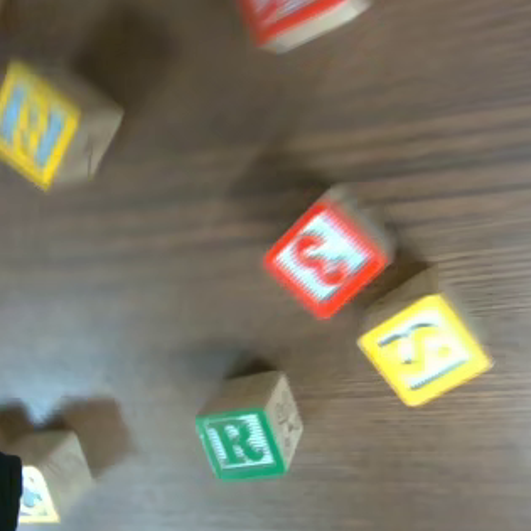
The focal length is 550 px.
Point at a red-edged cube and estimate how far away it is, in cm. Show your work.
Pixel: (331, 255)
Edges: (298, 220), (364, 285)
Apparent size = sqrt((364 - 298)^2 + (285 - 220)^2) = 93 px
Physical size ≈ 3.0 cm
Depth = focal length * physical size / apparent size = 550 * 3.0 / 93 = 17.7 cm
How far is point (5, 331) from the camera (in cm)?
26.1
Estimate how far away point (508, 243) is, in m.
0.19
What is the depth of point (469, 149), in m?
0.18
